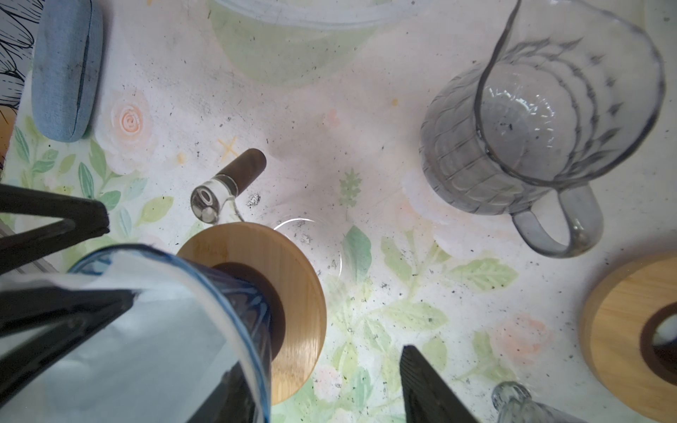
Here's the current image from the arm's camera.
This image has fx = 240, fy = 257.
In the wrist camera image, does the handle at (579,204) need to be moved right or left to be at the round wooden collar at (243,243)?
left
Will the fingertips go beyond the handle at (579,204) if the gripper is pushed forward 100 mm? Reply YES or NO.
YES
